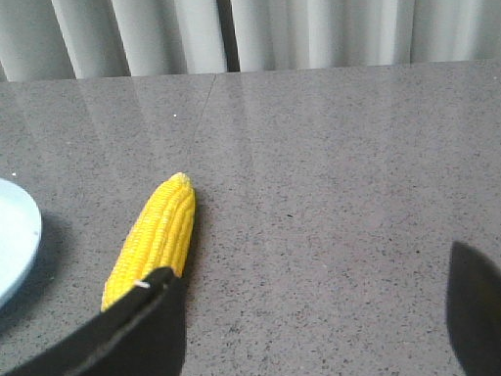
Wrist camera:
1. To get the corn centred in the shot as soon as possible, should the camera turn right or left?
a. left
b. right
a
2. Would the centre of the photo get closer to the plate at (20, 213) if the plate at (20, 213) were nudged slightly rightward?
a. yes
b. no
a
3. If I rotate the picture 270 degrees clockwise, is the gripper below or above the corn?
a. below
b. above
b
